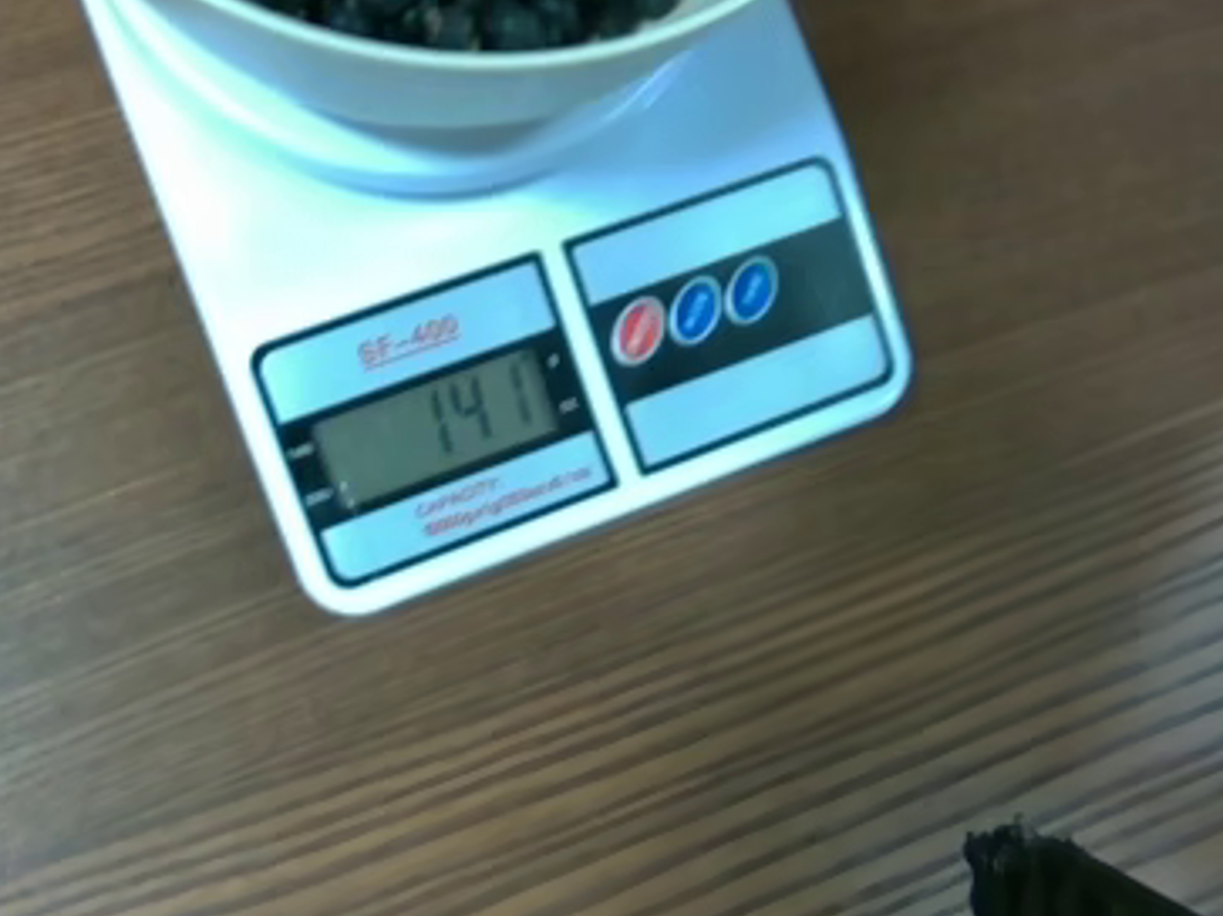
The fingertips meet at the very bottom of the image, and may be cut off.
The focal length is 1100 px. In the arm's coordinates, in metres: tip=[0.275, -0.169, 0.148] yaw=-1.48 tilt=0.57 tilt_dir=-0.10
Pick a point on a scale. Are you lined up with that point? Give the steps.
Scale: pixel (547, 314)
Going straight down, the gripper lands at: (404, 710)
Offset right in the image: about 0.029 m
Offset up in the image: about 0.089 m
Image right, in the arm's axes = (cos(yaw), sin(yaw)) = (cos(-1.48), sin(-1.48)) = (0.091, -0.996)
Image up, in the arm's axes = (-sin(yaw), cos(yaw)) = (0.996, 0.091)
Move = offset right * image right + offset up * image up = 0.029 * (0.091, -0.996) + 0.089 * (0.996, 0.091) = (0.091, -0.021) m
Target = tip + move = (0.275, -0.169) + (0.091, -0.021) = (0.366, -0.190) m
Length of the move = sqrt(0.091^2 + (-0.021)^2) = 0.093 m
Lined up (within 0.02 m)? 0.093 >= 0.02, so no
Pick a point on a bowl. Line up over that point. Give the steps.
Bowl: pixel (362, 79)
Going straight down, the gripper lands at: (404, 710)
Offset right in the image: about -0.012 m
Offset up in the image: about 0.106 m
Image right, in the arm's axes = (cos(yaw), sin(yaw)) = (cos(-1.48), sin(-1.48)) = (0.091, -0.996)
Image up, in the arm's axes = (-sin(yaw), cos(yaw)) = (0.996, 0.091)
Move = offset right * image right + offset up * image up = -0.012 * (0.091, -0.996) + 0.106 * (0.996, 0.091) = (0.104, 0.022) m
Target = tip + move = (0.275, -0.169) + (0.104, 0.022) = (0.379, -0.147) m
Length of the move = sqrt(0.104^2 + 0.022^2) = 0.106 m
Lined up to begin with (within 0.02 m)? 0.106 >= 0.02, so no
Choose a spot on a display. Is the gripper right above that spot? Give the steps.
Display: pixel (412, 439)
Going straight down, the gripper lands at: (404, 710)
Offset right in the image: about -0.001 m
Offset up in the image: about 0.060 m
Image right, in the arm's axes = (cos(yaw), sin(yaw)) = (cos(-1.48), sin(-1.48)) = (0.091, -0.996)
Image up, in the arm's axes = (-sin(yaw), cos(yaw)) = (0.996, 0.091)
Move = offset right * image right + offset up * image up = -0.001 * (0.091, -0.996) + 0.060 * (0.996, 0.091) = (0.060, 0.006) m
Target = tip + move = (0.275, -0.169) + (0.060, 0.006) = (0.335, -0.163) m
Length of the move = sqrt(0.060^2 + 0.006^2) = 0.060 m
Lined up (within 0.02 m)? 0.060 >= 0.02, so no
